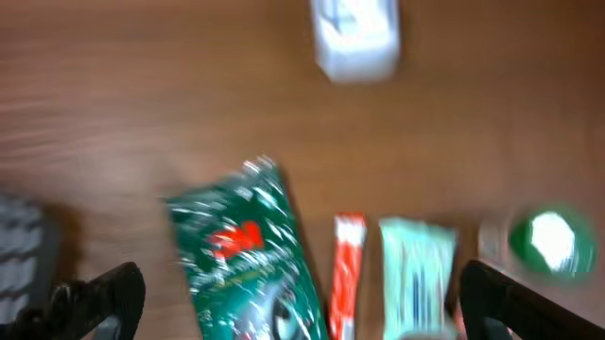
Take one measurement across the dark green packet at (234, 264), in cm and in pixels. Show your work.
Actual size ≈ 13.4 cm
Edge pixels: (187, 278), (300, 246)
Apparent size = √((300 − 187)² + (278 − 246)²) = 117 px
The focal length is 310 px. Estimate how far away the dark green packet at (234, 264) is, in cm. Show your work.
Distance from the camera = focal length × actual size ÷ apparent size = 310 × 13.4 ÷ 117 = 35.5 cm
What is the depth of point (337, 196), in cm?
38.8
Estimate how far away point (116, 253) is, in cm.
37.2
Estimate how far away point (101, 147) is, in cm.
41.1
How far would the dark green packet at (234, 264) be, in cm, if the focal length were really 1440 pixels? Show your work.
Distance from the camera = focal length × actual size ÷ apparent size = 1440 × 13.4 ÷ 117 = 164.9 cm
